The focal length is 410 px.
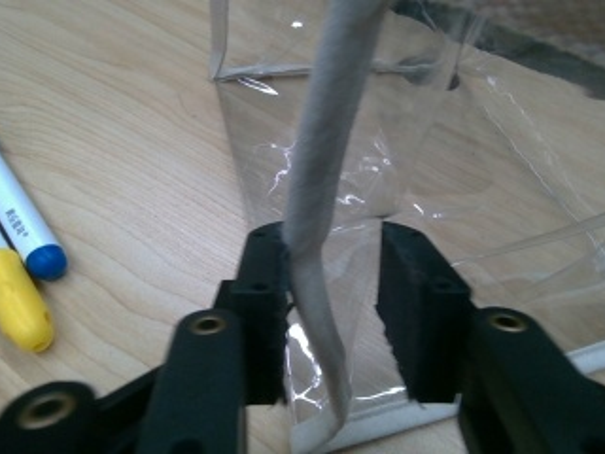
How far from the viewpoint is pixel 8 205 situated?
0.18 metres

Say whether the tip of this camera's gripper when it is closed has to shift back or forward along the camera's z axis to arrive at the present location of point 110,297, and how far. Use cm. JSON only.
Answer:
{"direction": "forward", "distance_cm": 5.9}

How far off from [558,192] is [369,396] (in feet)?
0.61

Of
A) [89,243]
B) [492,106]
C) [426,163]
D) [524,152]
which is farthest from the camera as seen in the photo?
[492,106]

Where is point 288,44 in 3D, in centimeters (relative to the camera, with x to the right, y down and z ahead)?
(-1.1, -14.4, 32.4)

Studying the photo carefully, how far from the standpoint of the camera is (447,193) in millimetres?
240

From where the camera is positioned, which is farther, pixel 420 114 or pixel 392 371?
pixel 420 114

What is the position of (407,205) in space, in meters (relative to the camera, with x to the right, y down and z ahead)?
(0.059, -0.012, 0.231)

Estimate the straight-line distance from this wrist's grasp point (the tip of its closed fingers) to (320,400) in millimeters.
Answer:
72

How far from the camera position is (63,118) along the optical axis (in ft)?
0.78

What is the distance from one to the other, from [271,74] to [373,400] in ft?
0.75

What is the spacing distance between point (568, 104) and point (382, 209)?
0.699 feet

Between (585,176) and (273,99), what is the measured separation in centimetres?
21.3

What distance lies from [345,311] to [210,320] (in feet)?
0.39

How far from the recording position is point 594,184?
0.872ft

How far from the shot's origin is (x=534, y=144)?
0.28m

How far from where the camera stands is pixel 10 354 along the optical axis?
15.2 cm

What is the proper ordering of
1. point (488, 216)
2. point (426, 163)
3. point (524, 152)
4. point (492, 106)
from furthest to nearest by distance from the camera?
point (492, 106) > point (524, 152) > point (426, 163) > point (488, 216)

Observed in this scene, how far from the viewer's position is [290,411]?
0.15m

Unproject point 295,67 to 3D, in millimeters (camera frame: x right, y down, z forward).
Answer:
(-5, -119, 305)

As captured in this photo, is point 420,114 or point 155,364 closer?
point 155,364

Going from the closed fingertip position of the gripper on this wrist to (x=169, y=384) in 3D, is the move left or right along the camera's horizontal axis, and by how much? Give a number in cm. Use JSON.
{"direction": "left", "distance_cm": 2.7}

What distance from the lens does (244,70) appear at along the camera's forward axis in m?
0.29

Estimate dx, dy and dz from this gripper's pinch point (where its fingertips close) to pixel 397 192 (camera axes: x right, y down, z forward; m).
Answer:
(0.047, -0.029, 0.123)

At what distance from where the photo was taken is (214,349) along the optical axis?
0.210 feet

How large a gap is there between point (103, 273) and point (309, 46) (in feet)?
0.79

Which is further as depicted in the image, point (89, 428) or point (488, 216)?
point (488, 216)
